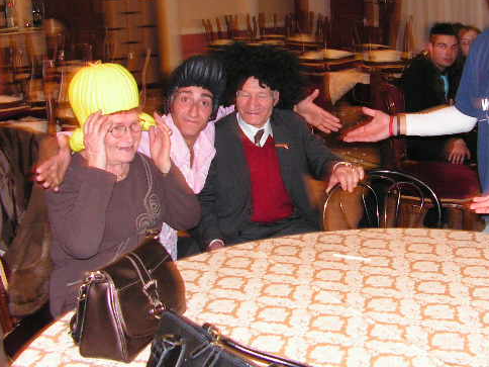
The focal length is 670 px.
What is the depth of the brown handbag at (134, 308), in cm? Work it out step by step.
Endpoints: (73, 339), (181, 275)
Real size ≈ 28.3 cm
Apparent size = √((181 − 73)² + (339 − 275)²) = 126 px
Distance from the camera = focal length × real size / apparent size = 670 × 28.3 / 126 = 150.5 cm
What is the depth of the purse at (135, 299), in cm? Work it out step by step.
Endpoints: (72, 338), (180, 274)
Real size ≈ 28.3 cm
Apparent size = √((180 − 72)² + (338 − 274)²) = 126 px
Distance from the camera = focal length × real size / apparent size = 670 × 28.3 / 126 = 150.5 cm
